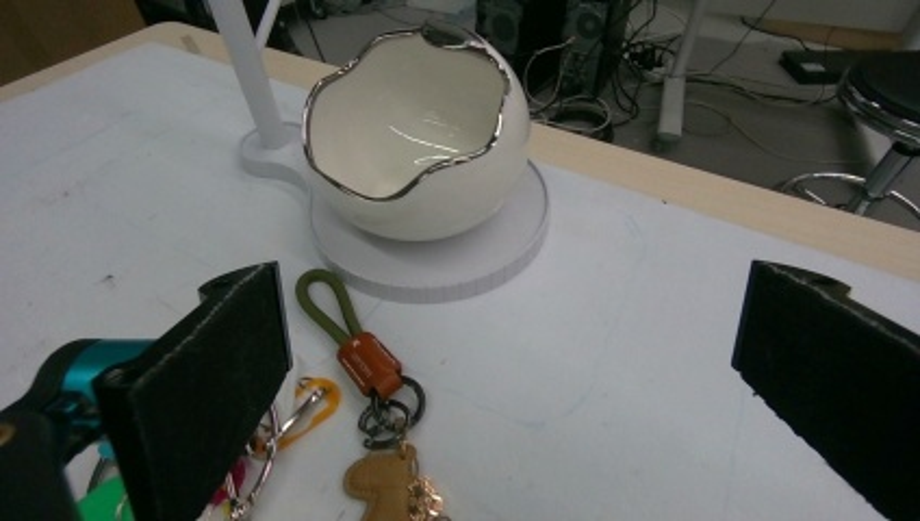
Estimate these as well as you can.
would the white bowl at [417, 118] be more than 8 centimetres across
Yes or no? Yes
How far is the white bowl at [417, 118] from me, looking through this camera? 32.4 centimetres
